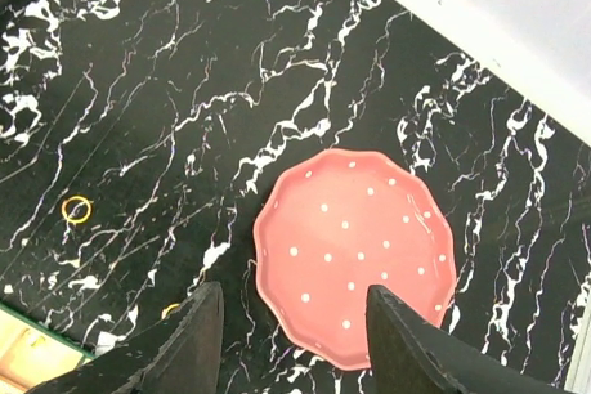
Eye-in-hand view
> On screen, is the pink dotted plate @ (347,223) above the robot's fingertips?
yes
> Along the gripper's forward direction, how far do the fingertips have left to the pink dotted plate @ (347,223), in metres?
0.220 m
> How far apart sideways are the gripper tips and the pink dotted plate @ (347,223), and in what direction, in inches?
right by 1.8 in
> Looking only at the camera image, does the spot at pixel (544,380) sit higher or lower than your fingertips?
lower
